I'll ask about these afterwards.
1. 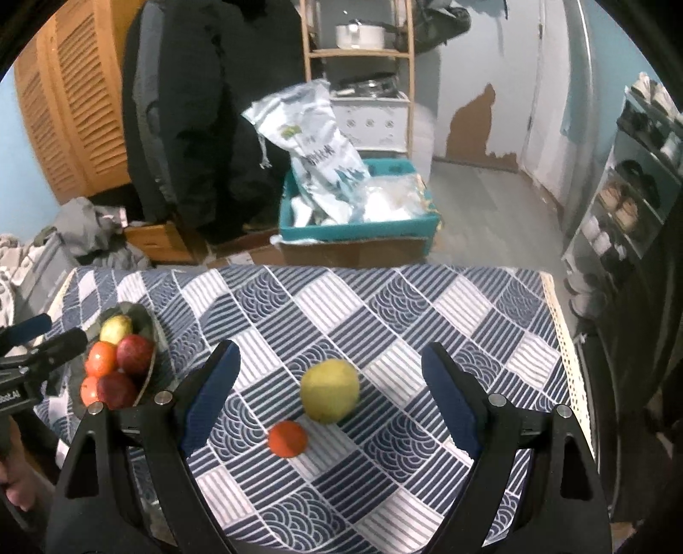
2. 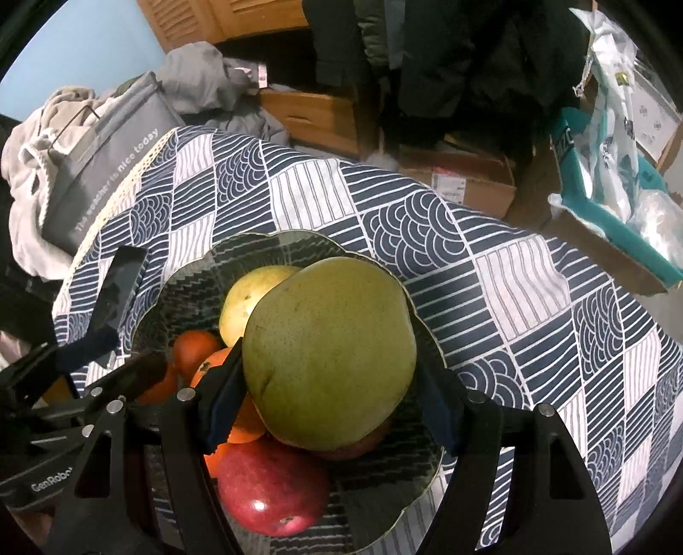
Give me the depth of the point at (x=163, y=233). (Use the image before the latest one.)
About 842 mm.

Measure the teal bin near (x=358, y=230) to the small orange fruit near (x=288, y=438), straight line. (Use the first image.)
About 417 mm.

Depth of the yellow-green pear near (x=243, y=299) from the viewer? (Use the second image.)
About 164 mm.

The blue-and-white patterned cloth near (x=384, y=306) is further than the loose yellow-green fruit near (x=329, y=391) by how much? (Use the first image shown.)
About 125 mm.

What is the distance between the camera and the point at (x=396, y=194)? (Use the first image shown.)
About 555 mm.

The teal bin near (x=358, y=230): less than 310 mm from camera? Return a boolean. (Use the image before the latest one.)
False

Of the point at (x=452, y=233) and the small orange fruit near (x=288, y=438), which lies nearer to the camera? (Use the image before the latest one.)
The small orange fruit near (x=288, y=438).

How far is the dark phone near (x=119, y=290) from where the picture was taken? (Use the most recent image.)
About 250 mm.

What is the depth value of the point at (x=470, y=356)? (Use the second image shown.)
About 163 mm.

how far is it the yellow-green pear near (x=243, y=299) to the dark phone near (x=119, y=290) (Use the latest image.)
About 223 mm.

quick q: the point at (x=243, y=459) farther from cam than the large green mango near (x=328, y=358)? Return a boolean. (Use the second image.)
True

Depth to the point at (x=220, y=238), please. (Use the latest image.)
About 248 mm.

